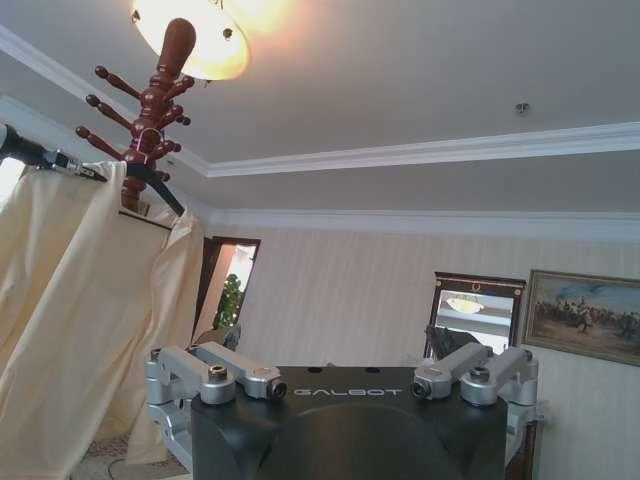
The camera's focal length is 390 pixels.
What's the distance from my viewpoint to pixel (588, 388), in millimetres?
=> 2791
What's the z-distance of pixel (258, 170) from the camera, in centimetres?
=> 399.3
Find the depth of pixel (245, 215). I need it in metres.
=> 5.505
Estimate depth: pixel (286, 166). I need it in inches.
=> 148.7
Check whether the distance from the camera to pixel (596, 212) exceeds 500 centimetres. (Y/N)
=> N
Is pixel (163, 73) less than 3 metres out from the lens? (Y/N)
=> Y
